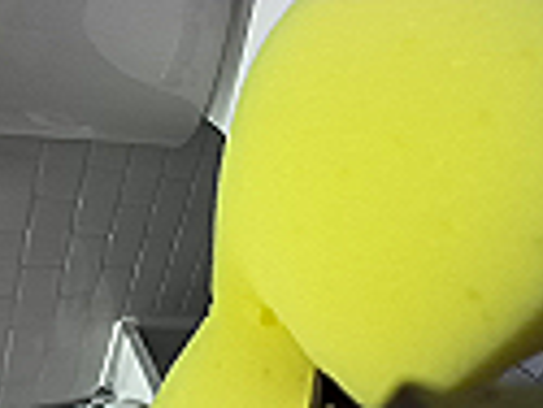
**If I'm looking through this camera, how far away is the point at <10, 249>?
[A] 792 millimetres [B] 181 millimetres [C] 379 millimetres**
A

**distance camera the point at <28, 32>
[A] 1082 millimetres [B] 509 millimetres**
B

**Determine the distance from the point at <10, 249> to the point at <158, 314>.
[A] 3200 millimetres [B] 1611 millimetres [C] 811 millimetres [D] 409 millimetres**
D

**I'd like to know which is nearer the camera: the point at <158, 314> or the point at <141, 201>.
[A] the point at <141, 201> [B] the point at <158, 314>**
A

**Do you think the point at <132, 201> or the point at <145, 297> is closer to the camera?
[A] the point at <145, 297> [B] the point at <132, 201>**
B

